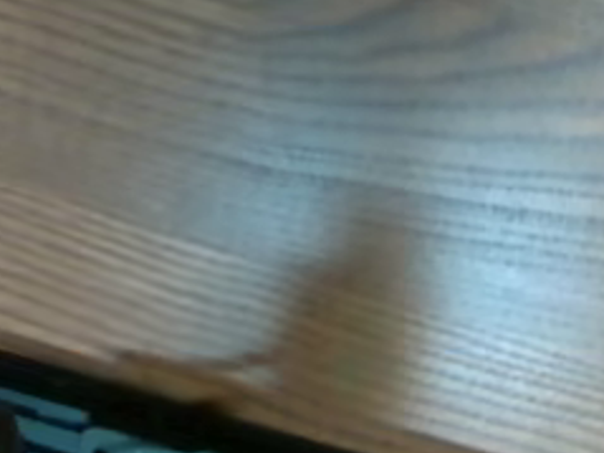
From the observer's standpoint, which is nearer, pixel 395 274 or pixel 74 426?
pixel 395 274

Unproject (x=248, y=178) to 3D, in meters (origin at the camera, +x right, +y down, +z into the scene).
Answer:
(-0.018, -0.018, 0.305)

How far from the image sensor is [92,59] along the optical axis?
11.57 inches

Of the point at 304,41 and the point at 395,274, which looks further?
the point at 395,274

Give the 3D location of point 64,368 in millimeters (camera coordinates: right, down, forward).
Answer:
(-100, 60, 375)

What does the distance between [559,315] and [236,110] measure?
0.469 feet

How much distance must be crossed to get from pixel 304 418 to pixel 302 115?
0.463ft

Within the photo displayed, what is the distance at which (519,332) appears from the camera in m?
0.316

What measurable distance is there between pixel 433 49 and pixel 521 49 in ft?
0.095

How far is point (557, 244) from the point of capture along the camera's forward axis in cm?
29.2

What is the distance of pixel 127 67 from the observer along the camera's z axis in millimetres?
292

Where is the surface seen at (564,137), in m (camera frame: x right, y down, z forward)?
(0.090, -0.030, 0.270)

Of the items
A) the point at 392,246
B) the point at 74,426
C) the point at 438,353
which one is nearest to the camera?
the point at 392,246

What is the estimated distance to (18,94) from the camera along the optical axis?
308 mm

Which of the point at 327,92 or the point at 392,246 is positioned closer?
the point at 327,92

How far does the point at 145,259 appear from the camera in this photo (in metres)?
0.335

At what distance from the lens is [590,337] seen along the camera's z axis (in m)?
0.310

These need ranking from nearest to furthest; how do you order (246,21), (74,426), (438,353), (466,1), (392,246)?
1. (466,1)
2. (246,21)
3. (392,246)
4. (438,353)
5. (74,426)

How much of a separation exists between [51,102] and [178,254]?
0.073m

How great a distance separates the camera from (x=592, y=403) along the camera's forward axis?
1.068 ft

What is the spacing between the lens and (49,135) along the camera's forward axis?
1.031ft

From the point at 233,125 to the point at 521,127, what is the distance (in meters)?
0.101

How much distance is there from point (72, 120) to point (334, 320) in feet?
0.408
